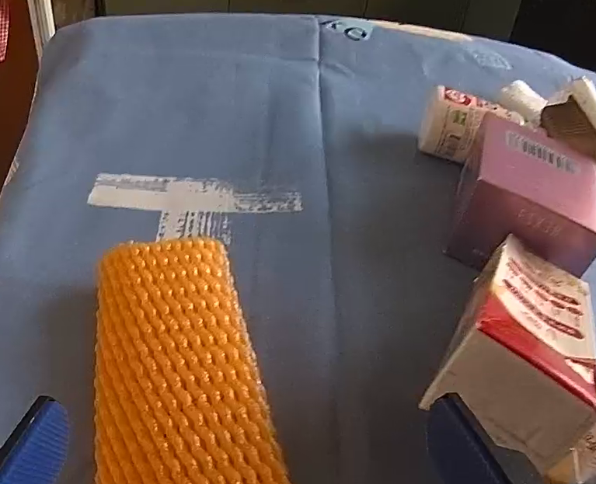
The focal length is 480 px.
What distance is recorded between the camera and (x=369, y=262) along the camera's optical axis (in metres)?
0.244

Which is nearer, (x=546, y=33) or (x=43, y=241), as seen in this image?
(x=43, y=241)

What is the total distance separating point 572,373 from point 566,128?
210mm

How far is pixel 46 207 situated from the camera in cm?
23.7

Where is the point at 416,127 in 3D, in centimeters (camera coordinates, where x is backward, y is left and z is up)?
(-33.4, -8.7, 8.3)

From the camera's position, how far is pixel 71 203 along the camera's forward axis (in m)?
0.242

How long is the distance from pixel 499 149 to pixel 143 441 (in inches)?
8.80

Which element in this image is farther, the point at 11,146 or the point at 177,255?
the point at 11,146

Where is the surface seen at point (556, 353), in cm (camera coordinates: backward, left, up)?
(-14.6, -9.2, -3.7)

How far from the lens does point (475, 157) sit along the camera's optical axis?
0.849ft

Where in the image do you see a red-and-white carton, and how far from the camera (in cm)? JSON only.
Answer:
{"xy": [526, 363], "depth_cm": 13.1}

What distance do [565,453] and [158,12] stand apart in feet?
5.264

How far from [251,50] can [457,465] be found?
0.358m

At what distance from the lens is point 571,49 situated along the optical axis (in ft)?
3.778

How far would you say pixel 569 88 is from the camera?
1.002 ft

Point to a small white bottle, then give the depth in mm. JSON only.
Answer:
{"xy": [452, 126], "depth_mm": 293}

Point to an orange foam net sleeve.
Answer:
(188, 425)

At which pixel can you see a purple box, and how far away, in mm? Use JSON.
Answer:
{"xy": [530, 207], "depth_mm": 219}

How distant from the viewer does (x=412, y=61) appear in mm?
397

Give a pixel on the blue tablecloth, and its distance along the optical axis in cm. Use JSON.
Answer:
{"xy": [169, 114], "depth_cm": 30.4}

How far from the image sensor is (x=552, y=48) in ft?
4.021

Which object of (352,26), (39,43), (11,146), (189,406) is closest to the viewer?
(189,406)
